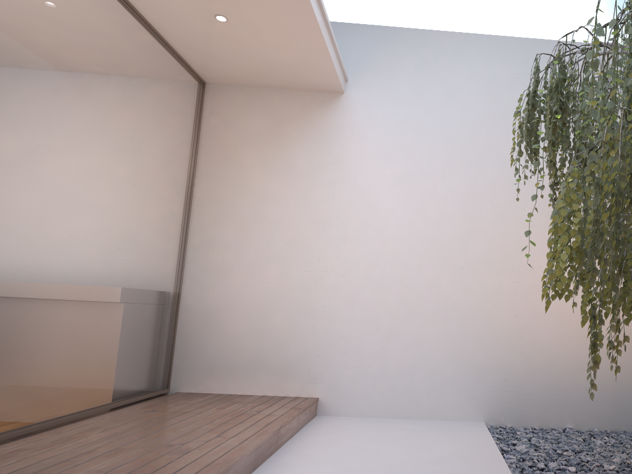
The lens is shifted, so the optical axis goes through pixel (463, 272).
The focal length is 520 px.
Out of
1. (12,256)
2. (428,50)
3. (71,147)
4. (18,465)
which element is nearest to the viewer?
(18,465)

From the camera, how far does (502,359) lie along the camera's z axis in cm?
416

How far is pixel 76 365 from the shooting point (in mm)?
2905

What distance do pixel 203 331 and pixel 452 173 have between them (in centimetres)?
230

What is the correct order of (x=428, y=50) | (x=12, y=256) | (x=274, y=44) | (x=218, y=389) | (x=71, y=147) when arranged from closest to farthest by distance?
(x=12, y=256), (x=71, y=147), (x=274, y=44), (x=218, y=389), (x=428, y=50)

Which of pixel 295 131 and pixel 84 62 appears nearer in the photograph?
pixel 84 62

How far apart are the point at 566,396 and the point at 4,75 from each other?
392 cm

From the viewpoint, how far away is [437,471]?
2.74m

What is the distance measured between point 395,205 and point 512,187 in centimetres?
97

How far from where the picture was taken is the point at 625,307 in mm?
1526

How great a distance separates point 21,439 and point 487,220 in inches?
124

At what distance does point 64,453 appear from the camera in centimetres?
226

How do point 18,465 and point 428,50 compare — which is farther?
point 428,50

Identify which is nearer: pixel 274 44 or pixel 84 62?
pixel 84 62

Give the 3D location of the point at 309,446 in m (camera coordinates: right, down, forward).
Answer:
(-0.89, 1.04, 3.11)

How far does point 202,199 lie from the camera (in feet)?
13.5

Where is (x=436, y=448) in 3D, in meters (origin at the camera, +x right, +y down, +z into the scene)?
(-0.14, 1.09, 3.21)

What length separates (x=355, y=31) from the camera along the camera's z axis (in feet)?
14.1

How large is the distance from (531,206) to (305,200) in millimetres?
1833

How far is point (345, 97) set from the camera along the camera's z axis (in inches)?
168

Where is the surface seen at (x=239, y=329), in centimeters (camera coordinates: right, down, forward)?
(-173, 45, 405)

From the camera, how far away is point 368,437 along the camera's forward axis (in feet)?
11.1

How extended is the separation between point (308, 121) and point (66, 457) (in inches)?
113
